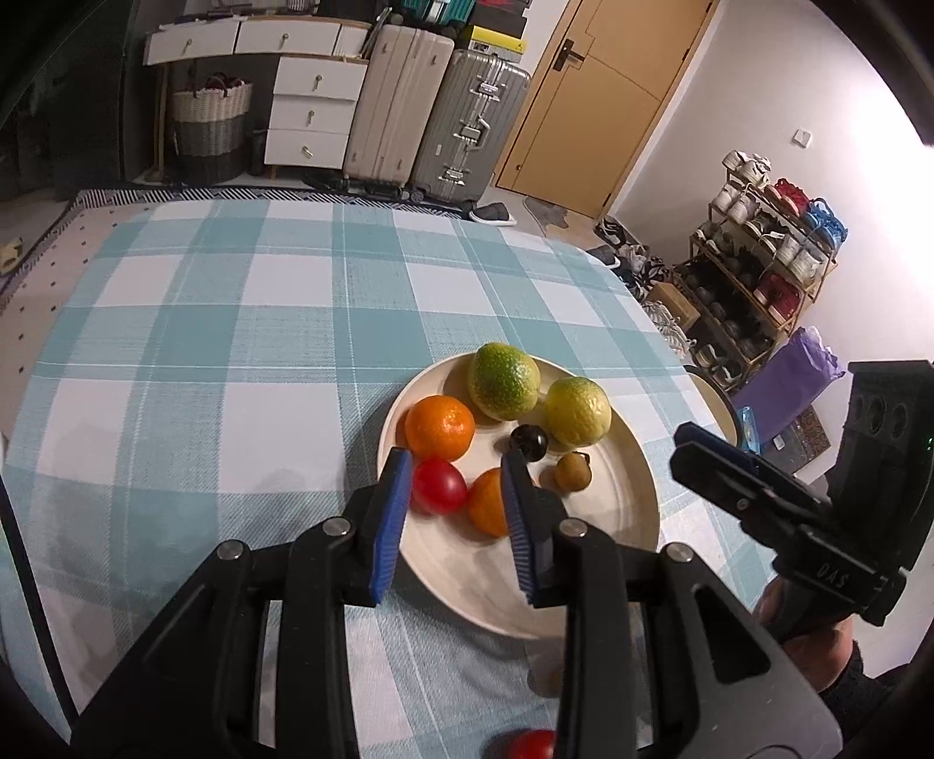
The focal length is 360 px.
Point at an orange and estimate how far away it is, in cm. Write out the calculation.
Location: (439, 422)
Opposite edges: (404, 428), (474, 428)
Apparent span = 474 - 404 = 70 px
True span ~ 4.5 cm
Depth = focal length * true span / apparent span = 360 * 4.5 / 70 = 23.1 cm
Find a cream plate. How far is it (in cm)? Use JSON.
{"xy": [465, 567], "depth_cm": 19.7}
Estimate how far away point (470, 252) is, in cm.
45.1
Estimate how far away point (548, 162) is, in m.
2.166
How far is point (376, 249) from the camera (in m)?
0.387
